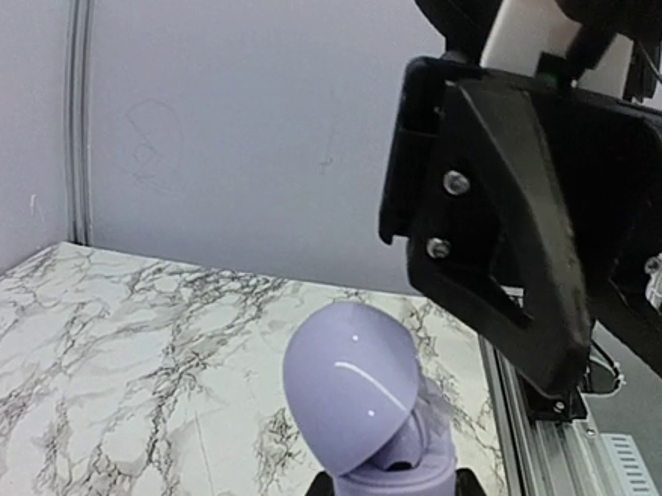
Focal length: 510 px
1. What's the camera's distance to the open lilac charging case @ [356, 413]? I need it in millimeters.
Approximately 71 mm
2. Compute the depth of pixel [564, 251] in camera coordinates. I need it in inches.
Approximately 4 in
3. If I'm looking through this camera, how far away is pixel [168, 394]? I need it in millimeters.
Approximately 486 mm
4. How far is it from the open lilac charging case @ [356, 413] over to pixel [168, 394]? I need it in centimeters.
Approximately 46 cm
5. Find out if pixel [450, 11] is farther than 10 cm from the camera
Yes
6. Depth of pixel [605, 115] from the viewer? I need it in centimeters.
Approximately 13 cm
